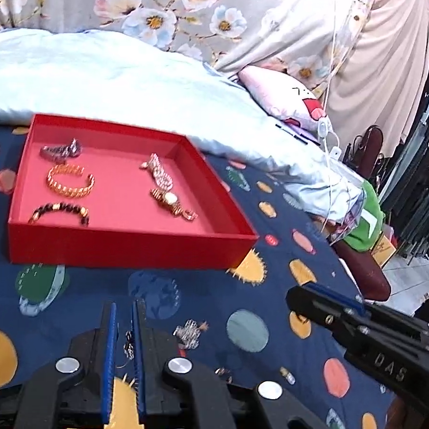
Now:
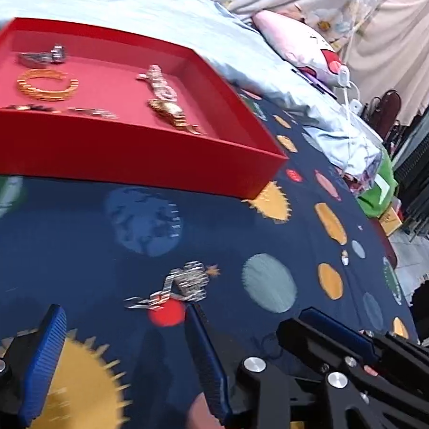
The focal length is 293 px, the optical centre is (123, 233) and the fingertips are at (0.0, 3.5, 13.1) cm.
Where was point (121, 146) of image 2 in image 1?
[136, 246]
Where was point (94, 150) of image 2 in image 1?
[117, 250]
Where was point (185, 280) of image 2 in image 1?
[184, 334]
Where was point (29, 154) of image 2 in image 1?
[69, 252]
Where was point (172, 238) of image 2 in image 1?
[174, 306]
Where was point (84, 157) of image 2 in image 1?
[110, 254]
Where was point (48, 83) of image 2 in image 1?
[71, 179]
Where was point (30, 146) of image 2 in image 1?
[72, 248]
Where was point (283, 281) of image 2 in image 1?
[258, 329]
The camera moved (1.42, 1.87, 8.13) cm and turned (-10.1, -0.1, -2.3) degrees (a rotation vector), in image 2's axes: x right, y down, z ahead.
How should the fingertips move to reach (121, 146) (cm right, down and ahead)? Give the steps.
Match in image 1: (136, 246)
Lens distortion: small
Without the rotation = (136, 246) rotated by (10.1, 0.1, 2.3) degrees = (137, 195)
Disparity in y = 195 − 146 = 49 px
Pixels from centre = 195 − 233 = -38 px
Depth = (focal length × move down − pixels from centre × move ahead) ÷ disparity = (293 × 1.87 − (-38) × 8.13) ÷ 49 = (547.91 − (-308.94)) ÷ 49 = 856.85 ÷ 49 = 17.5 cm
Right of the camera = (x − centre x) × depth ÷ focal length = (121 − 123) × 17.5 ÷ 293 = -0.1 cm
Down from the camera = (y − centre y) × depth ÷ focal length = (146 − 233) × 17.5 ÷ 293 = -5.2 cm
Offset = (right, down, depth) − fingertips = (-0.1, -5.2, 17.5) − (0.0, 3.5, 13.1) = (-0.1, -8.7, 4.4) cm
Would the fingertips close on that exact spot? no
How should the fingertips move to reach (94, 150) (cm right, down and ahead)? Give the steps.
Match in image 1: (117, 250)
Lens distortion: small
Without the rotation = (117, 250) rotated by (10.1, 0.1, 2.3) degrees = (118, 198)
Disparity in y = 198 − 150 = 48 px
Pixels from centre = 198 − 233 = -35 px
Depth = (focal length × move down − pixels from centre × move ahead) ÷ disparity = (293 × 1.87 − (-35) × 8.13) ÷ 48 = (547.91 − (-284.55)) ÷ 48 = 832.46 ÷ 48 = 17.3 cm
Right of the camera ≈ -1.8 cm
Down from the camera ≈ -5.1 cm
Offset = (right, down, depth) − fingertips = (-1.8, -5.1, 17.3) − (0.0, 3.5, 13.1) = (-1.8, -8.6, 4.2) cm
Would the fingertips close on that exact spot? no
